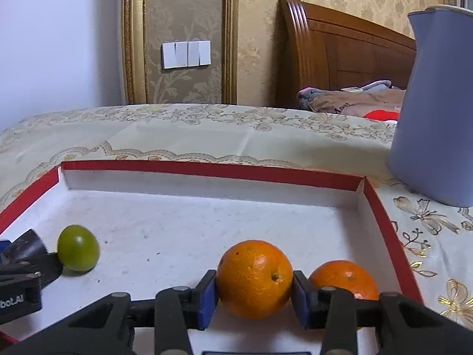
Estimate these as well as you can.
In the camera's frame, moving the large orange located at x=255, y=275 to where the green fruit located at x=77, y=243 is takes 119 millimetres left, 6 millimetres up and 39 millimetres forward.
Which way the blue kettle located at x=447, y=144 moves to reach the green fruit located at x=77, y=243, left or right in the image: left.
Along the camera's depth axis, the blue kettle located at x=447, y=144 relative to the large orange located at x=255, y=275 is farther.
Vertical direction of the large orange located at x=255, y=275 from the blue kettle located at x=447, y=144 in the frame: down
